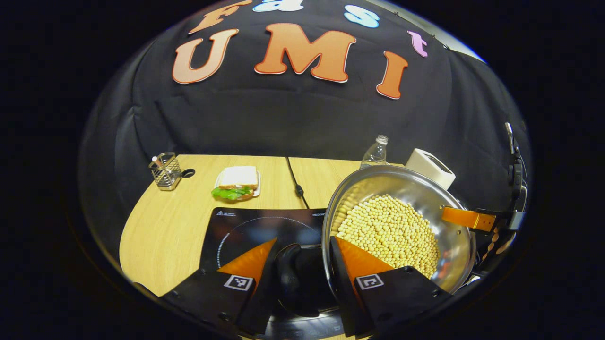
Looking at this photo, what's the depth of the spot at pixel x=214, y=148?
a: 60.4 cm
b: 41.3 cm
a: 60.4 cm
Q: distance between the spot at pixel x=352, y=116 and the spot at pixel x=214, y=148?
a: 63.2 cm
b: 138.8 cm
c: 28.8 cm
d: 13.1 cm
a: 63.2 cm
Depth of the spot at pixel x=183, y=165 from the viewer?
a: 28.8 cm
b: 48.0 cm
b: 48.0 cm
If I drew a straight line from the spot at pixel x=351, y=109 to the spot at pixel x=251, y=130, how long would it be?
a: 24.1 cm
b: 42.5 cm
b: 42.5 cm
